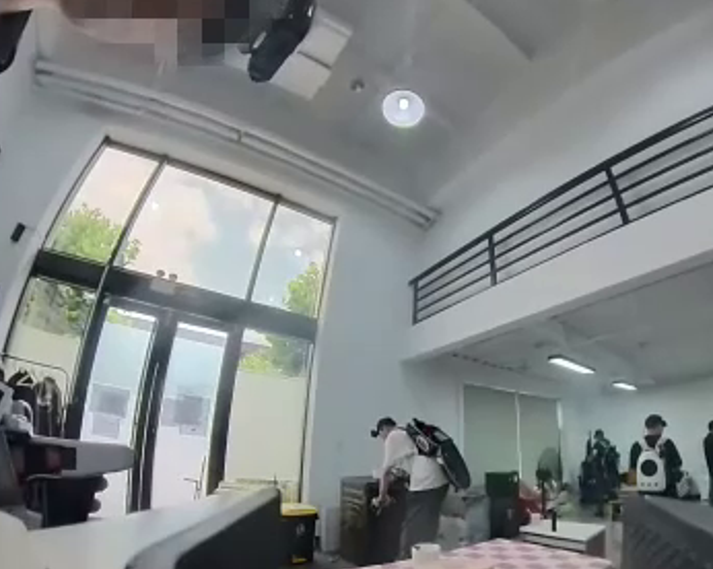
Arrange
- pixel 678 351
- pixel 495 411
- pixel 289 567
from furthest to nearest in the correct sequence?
pixel 495 411
pixel 678 351
pixel 289 567

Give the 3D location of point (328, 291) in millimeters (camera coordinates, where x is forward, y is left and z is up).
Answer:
(4206, 367, -90)

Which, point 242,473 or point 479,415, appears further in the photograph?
point 479,415

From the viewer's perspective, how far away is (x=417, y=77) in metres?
4.14

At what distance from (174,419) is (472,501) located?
144.41 inches

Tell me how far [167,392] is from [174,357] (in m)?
0.39

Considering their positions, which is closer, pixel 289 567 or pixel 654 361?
pixel 289 567

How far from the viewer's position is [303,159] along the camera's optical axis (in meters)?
4.39

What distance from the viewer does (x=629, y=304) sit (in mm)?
2306

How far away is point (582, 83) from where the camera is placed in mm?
2717

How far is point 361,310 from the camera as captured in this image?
14.031 ft

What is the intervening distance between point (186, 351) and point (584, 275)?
4055 mm

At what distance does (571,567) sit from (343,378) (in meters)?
3.33

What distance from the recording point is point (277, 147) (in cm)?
425.7

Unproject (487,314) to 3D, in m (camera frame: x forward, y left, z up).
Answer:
(2.937, -1.307, -0.275)

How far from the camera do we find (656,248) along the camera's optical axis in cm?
157.2

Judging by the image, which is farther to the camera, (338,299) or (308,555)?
(338,299)

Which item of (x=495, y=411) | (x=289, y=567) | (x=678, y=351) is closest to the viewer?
(x=289, y=567)

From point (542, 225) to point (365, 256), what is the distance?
8.301ft

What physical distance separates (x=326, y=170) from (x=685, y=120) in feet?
13.67

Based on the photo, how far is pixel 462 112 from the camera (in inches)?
174.71

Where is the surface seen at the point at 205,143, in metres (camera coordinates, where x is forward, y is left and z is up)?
(4.161, 2.069, 1.909)

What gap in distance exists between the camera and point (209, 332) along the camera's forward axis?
3.62 metres
